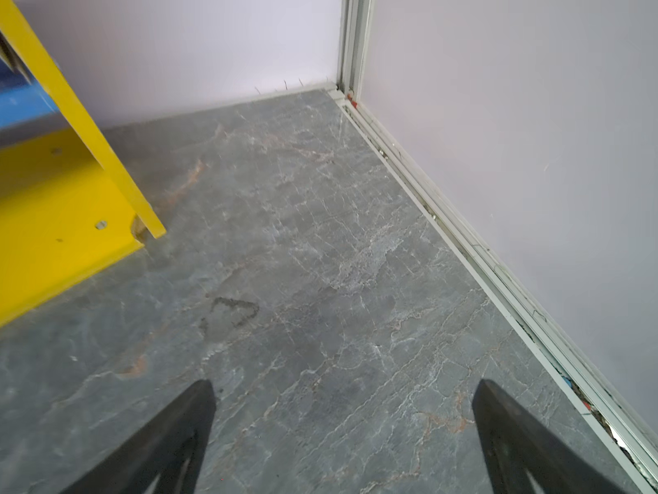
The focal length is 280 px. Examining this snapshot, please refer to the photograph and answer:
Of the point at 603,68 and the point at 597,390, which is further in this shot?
the point at 597,390

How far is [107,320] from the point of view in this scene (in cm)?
23.4

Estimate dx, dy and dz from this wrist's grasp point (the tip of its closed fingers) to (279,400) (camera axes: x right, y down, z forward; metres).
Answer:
(-0.040, 0.059, 0.116)

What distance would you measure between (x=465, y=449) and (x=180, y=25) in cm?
50.9

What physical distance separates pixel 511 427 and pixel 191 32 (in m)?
0.47

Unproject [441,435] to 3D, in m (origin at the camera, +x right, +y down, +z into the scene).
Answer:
(0.084, 0.130, 0.205)

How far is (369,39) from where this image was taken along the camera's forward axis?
0.41 m

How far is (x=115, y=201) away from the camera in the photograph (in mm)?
276

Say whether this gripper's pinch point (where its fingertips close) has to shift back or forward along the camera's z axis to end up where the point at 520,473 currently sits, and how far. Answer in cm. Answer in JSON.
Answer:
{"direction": "back", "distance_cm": 2.2}

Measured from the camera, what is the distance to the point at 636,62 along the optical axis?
192 millimetres

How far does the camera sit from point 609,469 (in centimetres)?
19.8

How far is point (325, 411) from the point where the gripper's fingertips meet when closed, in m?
0.13

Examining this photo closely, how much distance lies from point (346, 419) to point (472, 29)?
1.183 feet

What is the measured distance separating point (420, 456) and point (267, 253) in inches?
7.78

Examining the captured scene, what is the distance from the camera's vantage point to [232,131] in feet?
1.21

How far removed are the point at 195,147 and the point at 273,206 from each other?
0.447 feet

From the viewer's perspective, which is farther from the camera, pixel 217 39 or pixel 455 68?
pixel 217 39

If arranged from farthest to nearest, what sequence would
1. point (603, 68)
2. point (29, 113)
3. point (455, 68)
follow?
point (455, 68) > point (603, 68) > point (29, 113)

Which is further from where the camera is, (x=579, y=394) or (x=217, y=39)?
(x=217, y=39)

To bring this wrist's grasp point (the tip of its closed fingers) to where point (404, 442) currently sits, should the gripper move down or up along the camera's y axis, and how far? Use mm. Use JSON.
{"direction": "down", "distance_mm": 85}

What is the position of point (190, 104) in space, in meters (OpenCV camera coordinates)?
(-0.203, -0.197, 0.411)

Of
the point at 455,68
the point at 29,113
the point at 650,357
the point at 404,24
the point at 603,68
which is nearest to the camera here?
the point at 29,113

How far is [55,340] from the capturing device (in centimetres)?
22.4

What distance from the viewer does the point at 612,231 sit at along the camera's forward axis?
0.24m

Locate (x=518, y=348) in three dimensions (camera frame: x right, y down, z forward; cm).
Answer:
(16.8, 8.4, 24.1)

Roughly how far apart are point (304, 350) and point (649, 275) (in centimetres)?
29.6

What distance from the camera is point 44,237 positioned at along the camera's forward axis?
0.25m
